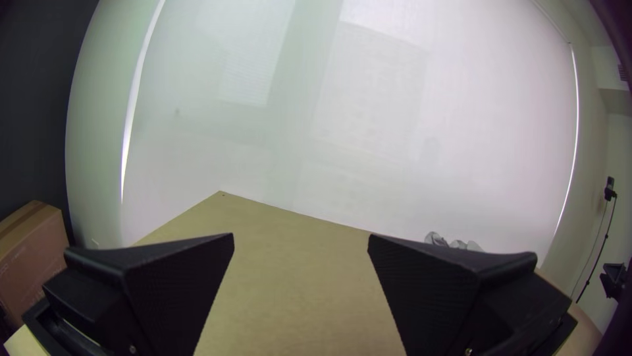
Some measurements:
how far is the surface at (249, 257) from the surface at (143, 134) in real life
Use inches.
I get 22.0 in.
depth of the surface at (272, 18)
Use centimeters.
I'd say 50.3 cm.
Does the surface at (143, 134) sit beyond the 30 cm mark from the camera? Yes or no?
yes
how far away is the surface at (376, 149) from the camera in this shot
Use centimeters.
54.9 cm.
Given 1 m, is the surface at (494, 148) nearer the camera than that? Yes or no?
yes
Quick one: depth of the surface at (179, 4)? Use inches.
Depth: 19.9 in.
